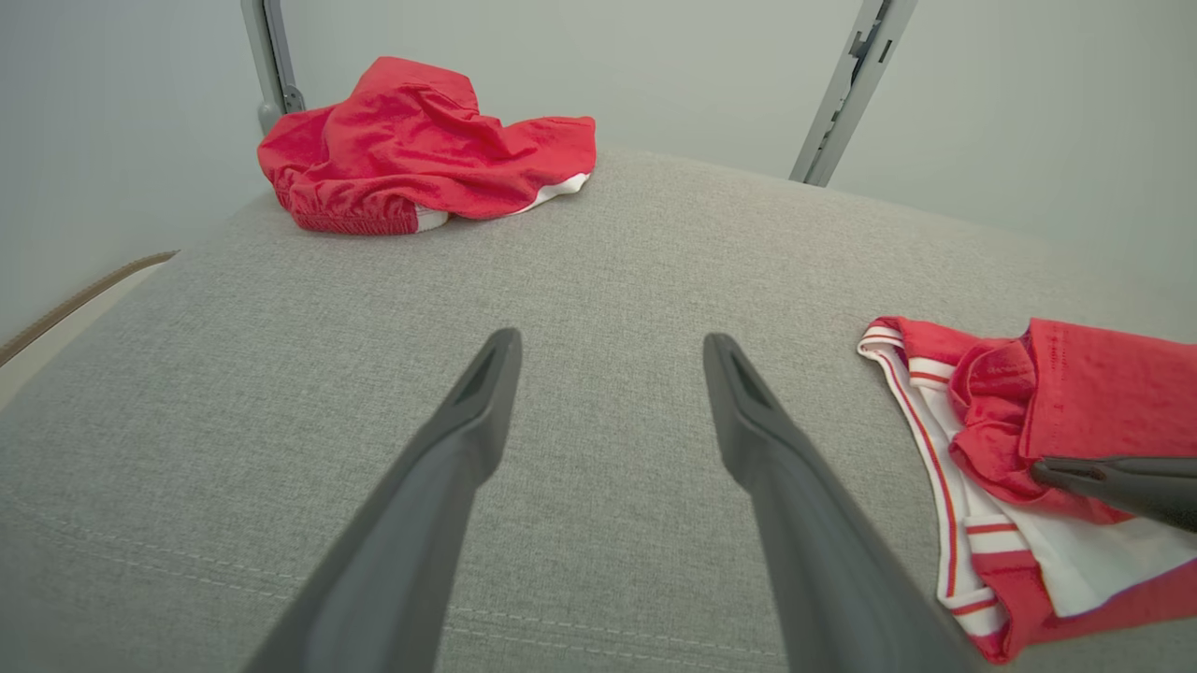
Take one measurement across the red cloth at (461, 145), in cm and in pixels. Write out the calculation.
Real size ≈ 27.0 cm
Opposite edges: (260, 145), (594, 145)
Size in pixels = 594 - 260 = 334 px
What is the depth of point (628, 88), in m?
0.807
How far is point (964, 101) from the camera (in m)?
0.753
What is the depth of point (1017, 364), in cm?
24.2
